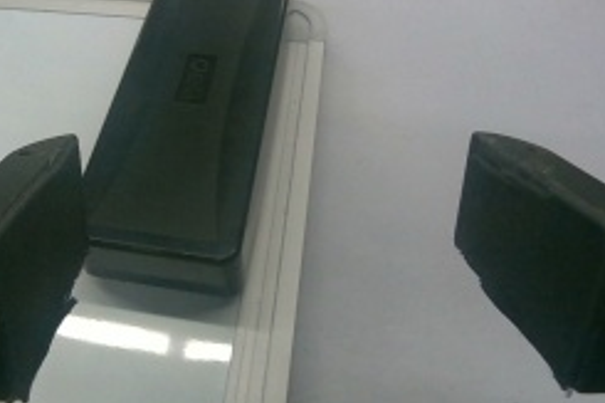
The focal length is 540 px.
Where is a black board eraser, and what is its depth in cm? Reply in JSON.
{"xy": [171, 171], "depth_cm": 15.7}
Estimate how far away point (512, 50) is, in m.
0.228
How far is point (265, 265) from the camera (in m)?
0.170
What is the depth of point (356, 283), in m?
0.173
